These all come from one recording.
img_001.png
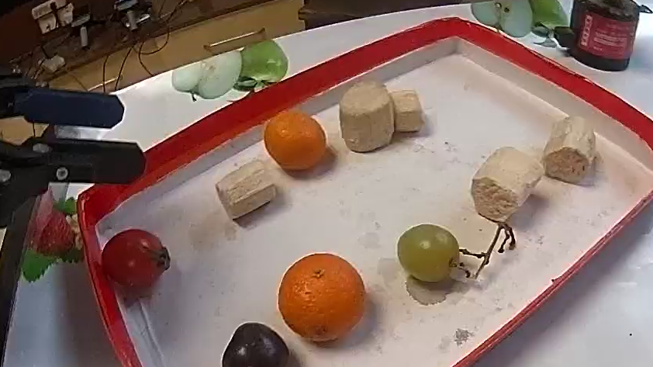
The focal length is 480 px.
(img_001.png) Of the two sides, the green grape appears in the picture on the right.
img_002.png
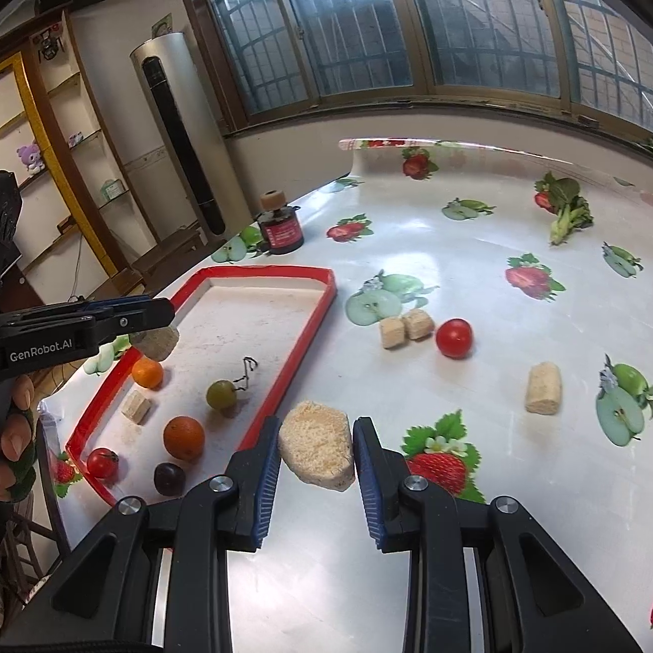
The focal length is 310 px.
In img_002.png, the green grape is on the left.
